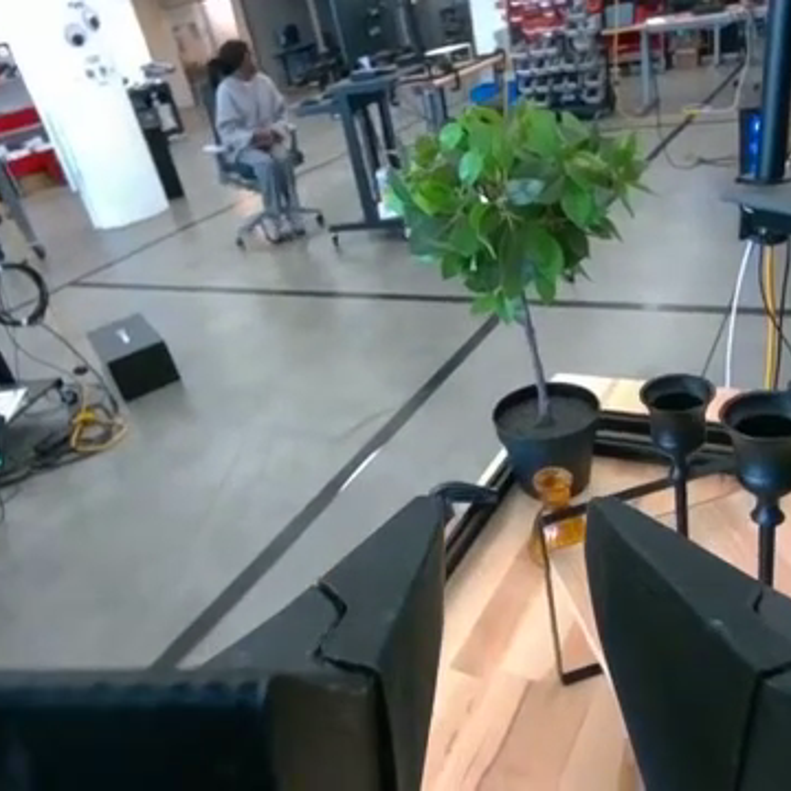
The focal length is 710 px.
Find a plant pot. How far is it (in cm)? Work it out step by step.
Pixel: (550, 442)
Opposite edges: (503, 441), (595, 436)
Span in pixels = sqrt((595 - 503)^2 + (441 - 436)^2) = 92 px
Physical span ≈ 10.1 cm
Distance = focal length * physical span / span in pixels = 710 * 10.1 / 92 = 77.9 cm
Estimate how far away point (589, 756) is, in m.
0.53
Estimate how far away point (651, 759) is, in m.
0.08
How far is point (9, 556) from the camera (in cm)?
239.5
